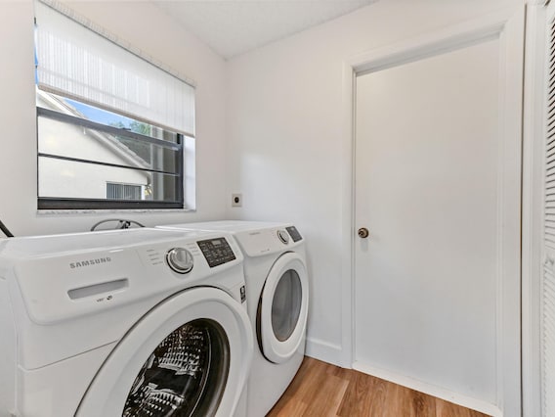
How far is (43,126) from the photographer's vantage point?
1173 mm

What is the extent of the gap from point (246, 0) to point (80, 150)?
1253 millimetres

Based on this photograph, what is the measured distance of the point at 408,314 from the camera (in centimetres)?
142

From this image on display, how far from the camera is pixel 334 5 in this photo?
1.47 m

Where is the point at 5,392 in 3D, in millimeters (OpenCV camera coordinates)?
(-552, 371, 506)

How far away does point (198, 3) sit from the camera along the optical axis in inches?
57.8

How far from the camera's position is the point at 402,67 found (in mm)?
1429

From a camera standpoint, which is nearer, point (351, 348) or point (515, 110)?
point (515, 110)

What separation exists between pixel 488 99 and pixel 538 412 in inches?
56.8

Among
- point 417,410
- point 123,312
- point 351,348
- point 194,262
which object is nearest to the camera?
point 123,312

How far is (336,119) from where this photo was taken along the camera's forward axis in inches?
61.6

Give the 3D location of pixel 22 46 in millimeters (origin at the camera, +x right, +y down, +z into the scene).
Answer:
(-1041, -662, 1019)

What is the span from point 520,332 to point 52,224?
2188 mm

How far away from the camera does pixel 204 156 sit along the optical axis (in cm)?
185

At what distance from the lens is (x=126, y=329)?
1.86 feet

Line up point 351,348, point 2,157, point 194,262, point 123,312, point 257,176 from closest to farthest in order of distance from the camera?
point 123,312, point 194,262, point 2,157, point 351,348, point 257,176

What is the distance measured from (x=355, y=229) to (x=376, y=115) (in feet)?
2.32

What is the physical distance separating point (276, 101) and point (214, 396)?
1718 mm

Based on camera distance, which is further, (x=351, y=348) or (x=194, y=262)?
(x=351, y=348)

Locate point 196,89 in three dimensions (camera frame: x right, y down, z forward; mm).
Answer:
(-578, -852, 1777)

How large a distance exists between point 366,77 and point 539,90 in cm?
80

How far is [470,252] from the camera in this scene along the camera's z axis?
1272 millimetres

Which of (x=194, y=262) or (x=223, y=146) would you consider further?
(x=223, y=146)
